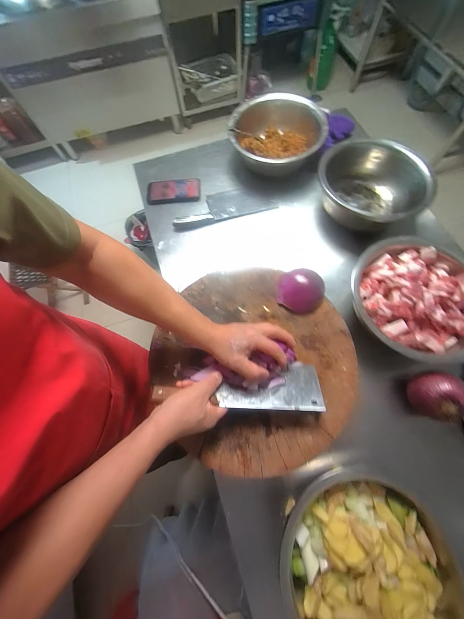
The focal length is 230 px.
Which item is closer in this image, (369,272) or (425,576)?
(425,576)

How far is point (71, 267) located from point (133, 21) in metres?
2.001

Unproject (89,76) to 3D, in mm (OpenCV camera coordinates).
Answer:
(-981, -1600, 1589)

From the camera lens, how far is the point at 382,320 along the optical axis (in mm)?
495

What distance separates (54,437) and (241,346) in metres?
0.265

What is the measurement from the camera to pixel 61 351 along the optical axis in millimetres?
286

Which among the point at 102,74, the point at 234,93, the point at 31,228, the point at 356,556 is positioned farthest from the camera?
the point at 234,93

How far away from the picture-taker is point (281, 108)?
2.441 ft

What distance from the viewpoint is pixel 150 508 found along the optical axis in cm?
116.3

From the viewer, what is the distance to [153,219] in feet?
2.353

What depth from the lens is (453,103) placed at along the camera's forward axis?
179.0 cm

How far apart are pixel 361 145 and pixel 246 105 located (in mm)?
372

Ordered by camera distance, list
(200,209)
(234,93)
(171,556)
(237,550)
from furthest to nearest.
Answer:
(234,93), (171,556), (200,209), (237,550)

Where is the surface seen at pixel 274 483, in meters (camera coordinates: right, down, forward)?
(0.090, 0.368, 0.490)

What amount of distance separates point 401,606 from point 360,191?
0.877 meters

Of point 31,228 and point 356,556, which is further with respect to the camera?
point 356,556

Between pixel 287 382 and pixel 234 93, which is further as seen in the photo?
pixel 234 93

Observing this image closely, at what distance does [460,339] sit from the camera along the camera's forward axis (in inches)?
19.24

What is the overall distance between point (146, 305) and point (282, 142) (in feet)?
2.358

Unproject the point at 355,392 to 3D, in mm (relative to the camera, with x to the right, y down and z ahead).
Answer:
(238, 160, 447)

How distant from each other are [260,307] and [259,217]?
1.105ft

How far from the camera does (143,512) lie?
45.10 inches

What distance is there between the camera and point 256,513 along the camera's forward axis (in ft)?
1.534
